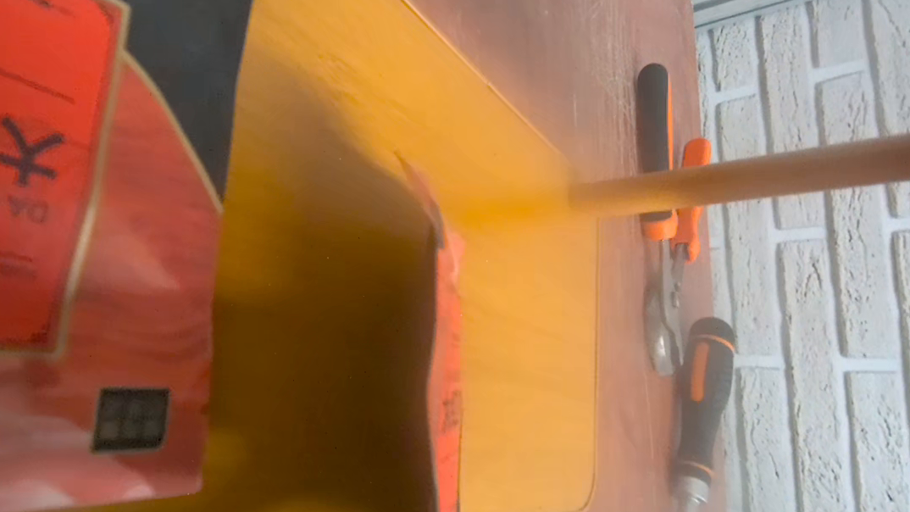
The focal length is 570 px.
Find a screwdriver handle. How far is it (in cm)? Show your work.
Location: (710, 346)
Edge pixels: (685, 475), (717, 317)
Apparent size = √((717 - 685)² + (475 - 317)²) = 161 px
True size ≈ 11.3 cm
Distance = focal length · true size / apparent size = 570 · 11.3 / 161 = 40.0 cm
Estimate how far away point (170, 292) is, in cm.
9.6
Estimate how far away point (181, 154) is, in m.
0.098
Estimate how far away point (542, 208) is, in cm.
22.6
